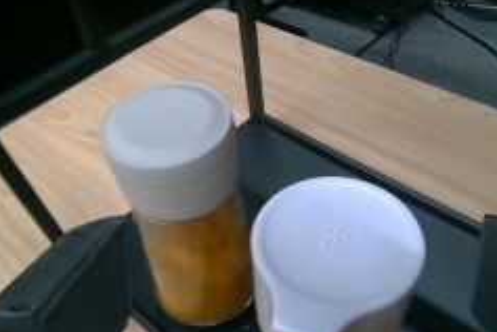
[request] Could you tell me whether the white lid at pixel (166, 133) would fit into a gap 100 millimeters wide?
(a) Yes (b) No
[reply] (a)
